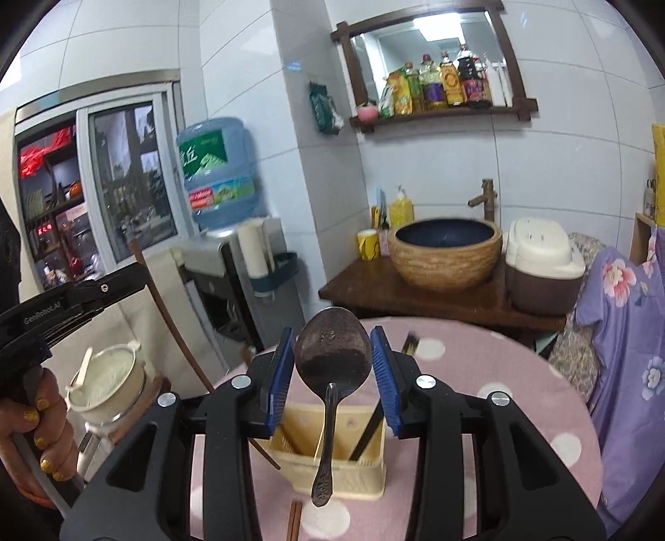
The camera is separated from the surface at [434, 322] by 0.589 meters.
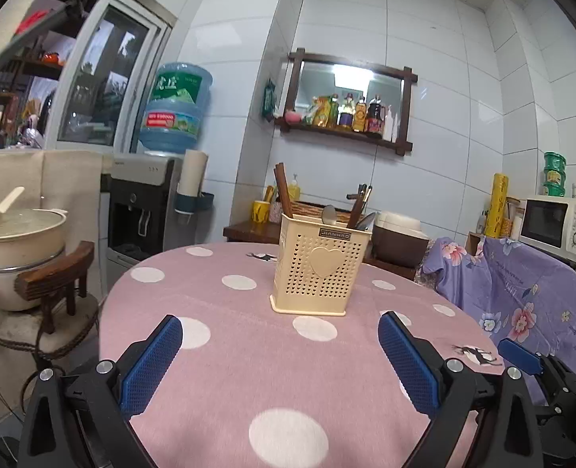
The camera is separated from the surface at [400, 370] by 0.082 meters.
